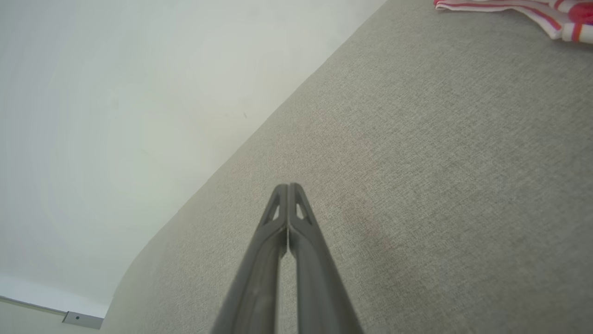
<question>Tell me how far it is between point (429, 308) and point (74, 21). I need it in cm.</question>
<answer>72.5 cm</answer>
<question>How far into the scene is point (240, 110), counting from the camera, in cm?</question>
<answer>60.5 cm</answer>
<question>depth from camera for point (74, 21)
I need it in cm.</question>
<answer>43.0 cm</answer>
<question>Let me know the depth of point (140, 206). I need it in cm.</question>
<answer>72.5 cm</answer>
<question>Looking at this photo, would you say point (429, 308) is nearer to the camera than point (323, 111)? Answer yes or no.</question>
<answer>yes</answer>
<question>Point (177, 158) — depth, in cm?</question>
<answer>65.6 cm</answer>
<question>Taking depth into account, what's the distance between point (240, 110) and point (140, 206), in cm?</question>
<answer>46.3 cm</answer>
